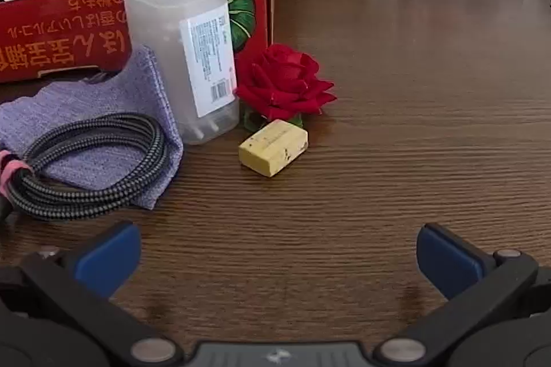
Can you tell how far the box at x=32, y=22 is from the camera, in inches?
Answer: Roughly 11.1 in.
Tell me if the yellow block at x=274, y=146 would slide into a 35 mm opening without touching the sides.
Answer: Yes.
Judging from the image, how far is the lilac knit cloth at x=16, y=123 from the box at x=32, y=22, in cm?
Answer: Around 9.3 cm, point to point.
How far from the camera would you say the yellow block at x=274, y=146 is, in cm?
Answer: The depth is 21.6 cm.
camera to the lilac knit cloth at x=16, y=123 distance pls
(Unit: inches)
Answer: The camera is 9.3 in from the lilac knit cloth at x=16, y=123.
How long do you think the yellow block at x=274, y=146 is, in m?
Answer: It's 0.035 m long.
